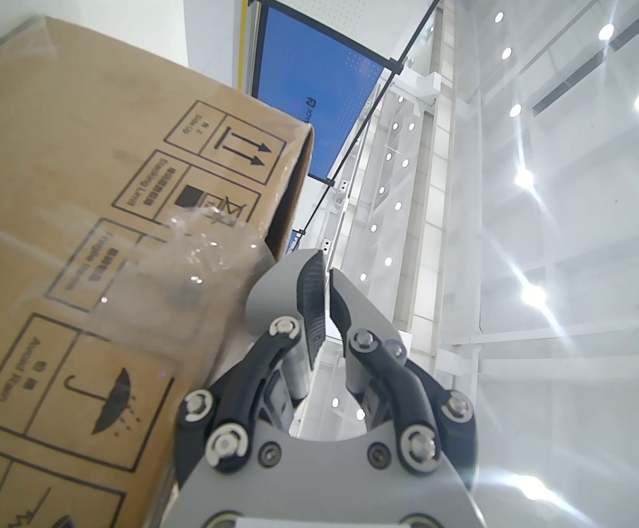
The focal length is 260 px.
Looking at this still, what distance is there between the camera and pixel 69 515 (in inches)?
2.35

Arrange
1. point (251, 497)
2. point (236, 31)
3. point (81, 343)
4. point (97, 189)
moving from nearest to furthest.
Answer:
point (251, 497) < point (81, 343) < point (97, 189) < point (236, 31)

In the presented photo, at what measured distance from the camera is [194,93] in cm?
13.5

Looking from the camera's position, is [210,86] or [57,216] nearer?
[57,216]

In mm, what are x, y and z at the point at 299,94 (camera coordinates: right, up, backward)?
(-176, 1493, -2301)

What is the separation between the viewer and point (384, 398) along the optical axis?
0.07 m

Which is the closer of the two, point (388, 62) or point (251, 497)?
point (251, 497)

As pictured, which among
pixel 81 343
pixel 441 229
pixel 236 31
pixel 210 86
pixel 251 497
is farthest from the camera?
pixel 441 229

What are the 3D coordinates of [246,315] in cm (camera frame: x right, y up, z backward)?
(-2.8, -2.0, -10.1)

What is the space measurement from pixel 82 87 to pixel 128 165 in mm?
50

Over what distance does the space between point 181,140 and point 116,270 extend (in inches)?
2.66

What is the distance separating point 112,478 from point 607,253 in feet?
14.26

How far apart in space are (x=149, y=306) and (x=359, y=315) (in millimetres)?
75

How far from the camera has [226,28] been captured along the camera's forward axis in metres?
1.60

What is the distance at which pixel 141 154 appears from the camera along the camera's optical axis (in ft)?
0.36

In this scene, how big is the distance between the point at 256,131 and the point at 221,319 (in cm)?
10.0

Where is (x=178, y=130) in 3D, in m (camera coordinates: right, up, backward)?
(-0.067, 0.063, -0.123)

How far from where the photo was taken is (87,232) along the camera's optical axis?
3.61 inches

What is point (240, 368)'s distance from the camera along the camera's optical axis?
0.256 feet

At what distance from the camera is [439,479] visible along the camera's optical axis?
0.173 feet

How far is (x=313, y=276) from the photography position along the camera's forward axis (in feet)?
0.37

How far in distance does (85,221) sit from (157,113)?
6.4 centimetres

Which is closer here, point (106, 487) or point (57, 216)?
point (106, 487)
